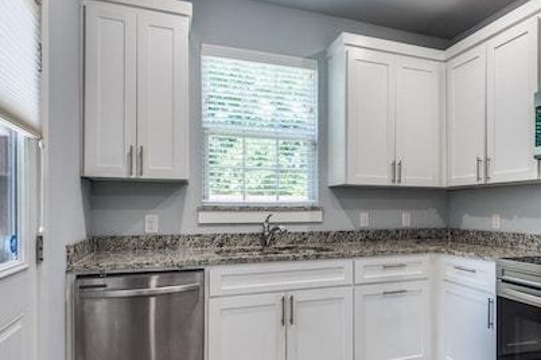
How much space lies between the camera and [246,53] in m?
3.11

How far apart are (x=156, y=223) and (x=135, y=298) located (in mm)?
725

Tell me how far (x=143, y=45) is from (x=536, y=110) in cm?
237

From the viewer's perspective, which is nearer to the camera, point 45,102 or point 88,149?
point 45,102

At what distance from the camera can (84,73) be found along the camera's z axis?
254 cm

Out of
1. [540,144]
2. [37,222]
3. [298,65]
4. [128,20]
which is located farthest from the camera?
[298,65]

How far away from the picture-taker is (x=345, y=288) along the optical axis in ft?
8.34

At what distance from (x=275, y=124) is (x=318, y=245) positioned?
0.98 m

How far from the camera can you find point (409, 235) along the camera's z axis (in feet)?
10.9

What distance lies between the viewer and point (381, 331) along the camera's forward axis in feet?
8.50

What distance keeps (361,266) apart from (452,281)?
0.63 metres

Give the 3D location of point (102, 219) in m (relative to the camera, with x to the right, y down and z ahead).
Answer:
(-1.05, 0.26, 2.81)

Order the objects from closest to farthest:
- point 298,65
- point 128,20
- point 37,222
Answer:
point 37,222
point 128,20
point 298,65

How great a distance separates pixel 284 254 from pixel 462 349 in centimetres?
131

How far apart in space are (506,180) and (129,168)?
2343 millimetres

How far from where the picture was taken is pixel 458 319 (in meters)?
2.49

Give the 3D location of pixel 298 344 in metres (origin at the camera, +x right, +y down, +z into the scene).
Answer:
(0.18, 1.01, 2.46)

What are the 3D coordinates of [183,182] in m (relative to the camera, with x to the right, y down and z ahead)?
(-0.55, 0.02, 2.83)

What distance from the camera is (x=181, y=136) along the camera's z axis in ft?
8.72

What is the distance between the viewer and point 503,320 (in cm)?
208

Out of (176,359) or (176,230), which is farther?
(176,230)

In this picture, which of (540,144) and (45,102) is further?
(540,144)

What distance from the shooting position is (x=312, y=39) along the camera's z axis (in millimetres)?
3252
